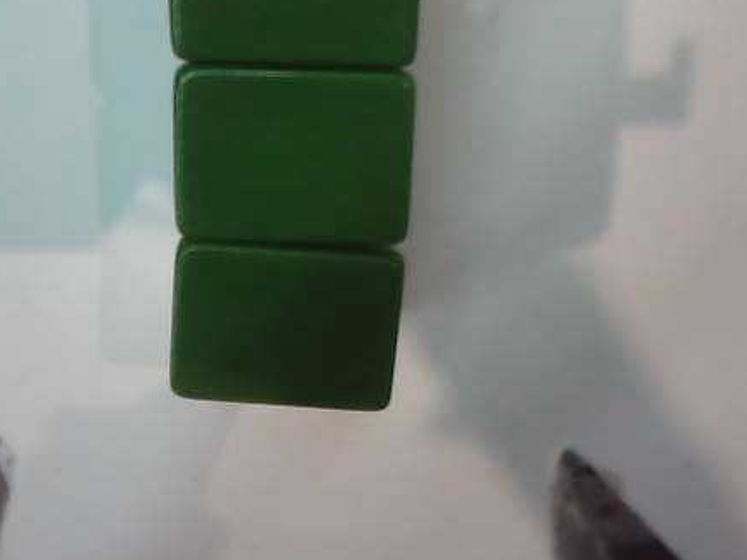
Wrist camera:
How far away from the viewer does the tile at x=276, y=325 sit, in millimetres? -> ~150 millimetres
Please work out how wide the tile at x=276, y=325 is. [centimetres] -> ~4.3 centimetres
